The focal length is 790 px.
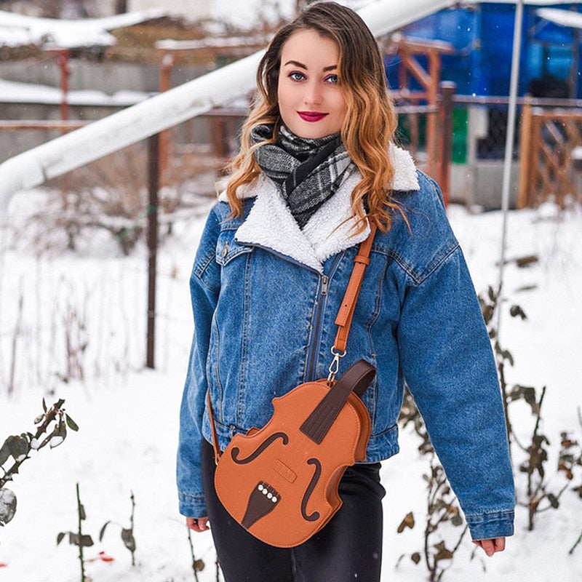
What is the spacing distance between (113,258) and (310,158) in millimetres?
5710

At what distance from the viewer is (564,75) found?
12.1 metres

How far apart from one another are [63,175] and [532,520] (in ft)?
19.1

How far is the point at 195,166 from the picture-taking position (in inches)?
310

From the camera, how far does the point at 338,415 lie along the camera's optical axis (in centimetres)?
136

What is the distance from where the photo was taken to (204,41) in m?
10.4

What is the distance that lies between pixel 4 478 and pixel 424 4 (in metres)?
1.73

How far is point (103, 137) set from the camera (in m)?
2.38

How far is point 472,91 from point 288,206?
31.1 ft

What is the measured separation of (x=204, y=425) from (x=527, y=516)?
1530 mm

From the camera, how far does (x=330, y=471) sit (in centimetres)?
136

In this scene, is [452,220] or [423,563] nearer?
[423,563]

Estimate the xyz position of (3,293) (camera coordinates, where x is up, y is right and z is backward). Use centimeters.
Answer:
(-2, -203, -559)

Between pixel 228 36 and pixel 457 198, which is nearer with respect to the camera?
pixel 457 198

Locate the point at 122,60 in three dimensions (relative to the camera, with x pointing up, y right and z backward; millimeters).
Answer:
(4779, -3485, -16391)

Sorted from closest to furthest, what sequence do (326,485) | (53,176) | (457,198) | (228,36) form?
(326,485) → (53,176) → (457,198) → (228,36)

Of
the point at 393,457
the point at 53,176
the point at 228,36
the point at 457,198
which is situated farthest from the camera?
the point at 228,36

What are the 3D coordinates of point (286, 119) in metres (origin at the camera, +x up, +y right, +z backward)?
(0.33, -0.01, -1.53)

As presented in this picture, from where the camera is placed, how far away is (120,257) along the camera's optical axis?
698 centimetres

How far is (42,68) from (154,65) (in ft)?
7.56

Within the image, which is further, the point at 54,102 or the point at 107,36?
the point at 54,102

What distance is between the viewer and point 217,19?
12.8 meters

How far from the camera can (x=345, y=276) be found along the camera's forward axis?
4.81ft
